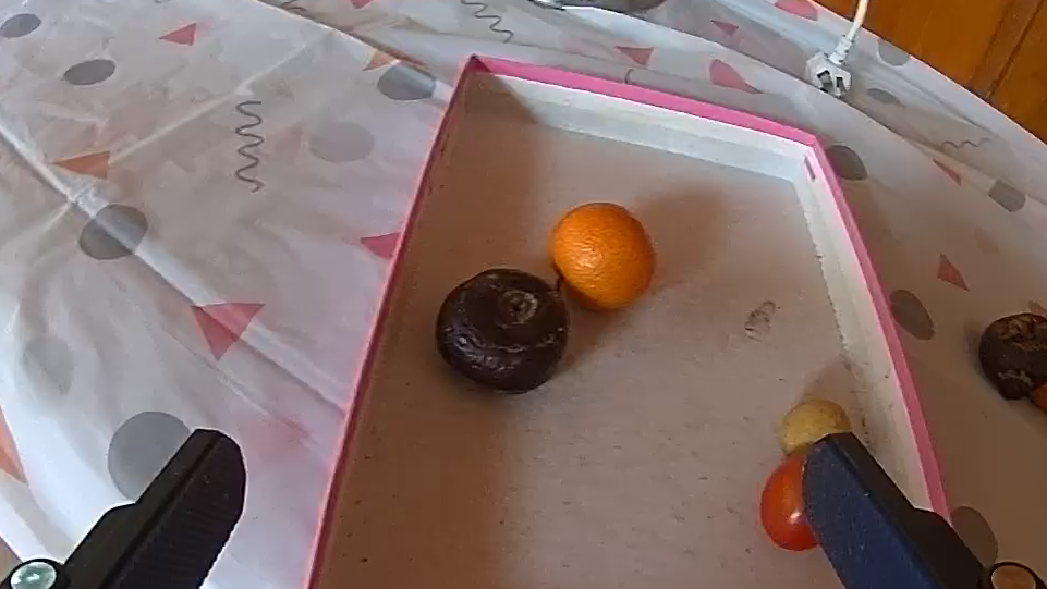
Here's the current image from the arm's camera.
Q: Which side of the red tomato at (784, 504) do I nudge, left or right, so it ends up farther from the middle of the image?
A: Left
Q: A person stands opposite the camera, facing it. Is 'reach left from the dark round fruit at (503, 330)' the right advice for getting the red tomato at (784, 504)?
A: Yes
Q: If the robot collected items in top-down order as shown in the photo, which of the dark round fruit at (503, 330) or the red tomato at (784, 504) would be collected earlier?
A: The dark round fruit
